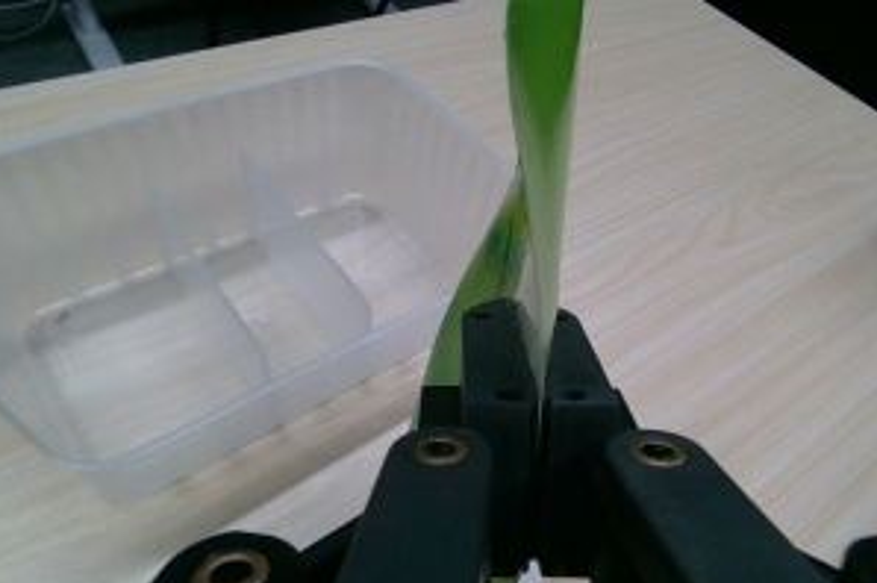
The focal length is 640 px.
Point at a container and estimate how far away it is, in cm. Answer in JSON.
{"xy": [10, 266], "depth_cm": 30.4}
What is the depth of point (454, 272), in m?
0.388
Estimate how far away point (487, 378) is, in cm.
9.1
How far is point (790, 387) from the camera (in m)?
0.382
